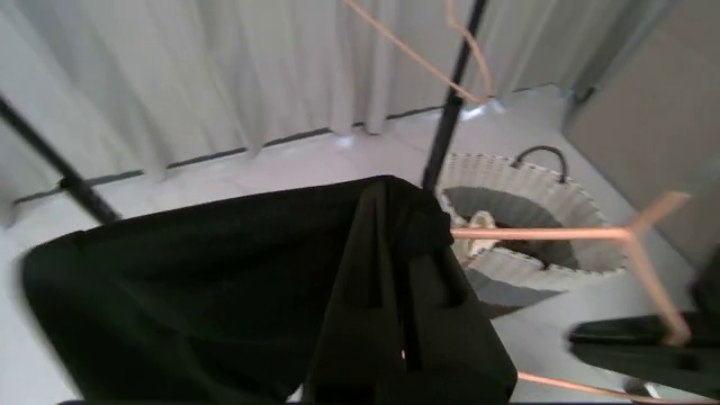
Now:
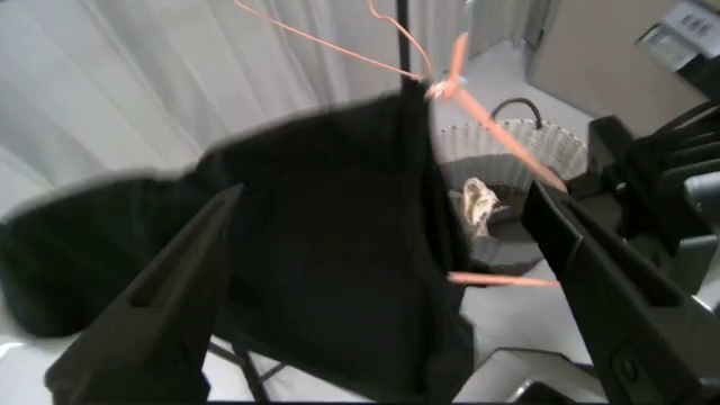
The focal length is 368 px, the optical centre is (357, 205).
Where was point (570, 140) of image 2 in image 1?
[588, 204]
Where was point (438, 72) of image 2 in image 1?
[484, 95]
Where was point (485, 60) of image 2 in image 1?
[529, 97]
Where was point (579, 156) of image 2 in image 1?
[591, 222]
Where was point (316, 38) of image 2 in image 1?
[375, 22]
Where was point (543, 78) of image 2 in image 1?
[579, 135]
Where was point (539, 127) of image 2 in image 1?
[562, 182]
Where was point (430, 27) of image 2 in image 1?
[487, 49]
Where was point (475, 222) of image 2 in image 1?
[471, 254]
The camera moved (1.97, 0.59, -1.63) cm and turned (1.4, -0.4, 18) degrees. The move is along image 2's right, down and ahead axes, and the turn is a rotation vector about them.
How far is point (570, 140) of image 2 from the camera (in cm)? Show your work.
Same point in image 1: (588, 204)
Lens distortion: small
With the camera's turn undone = (588, 204) rotated by (-1.4, 0.4, -18) degrees = (581, 141)
Shift in x = 581 - 570 = 11 px
Pixels from centre = 581 - 357 = 224 px
Depth = (focal length * move right - pixels from centre * move ahead) / shift = (368 * 1.97 - 224 * (-1.63)) / 11 = (724.96 - (-365.12)) / 11 = 1090.08 / 11 = 99.1 cm
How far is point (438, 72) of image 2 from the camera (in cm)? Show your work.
Same point in image 1: (484, 95)
Lens distortion: small
With the camera's turn undone = (484, 95) rotated by (-1.4, 0.4, -18) degrees = (447, 70)
Shift in x = 447 - 438 = 9 px, too small to triangulate
Estimated depth: about 177.5 cm
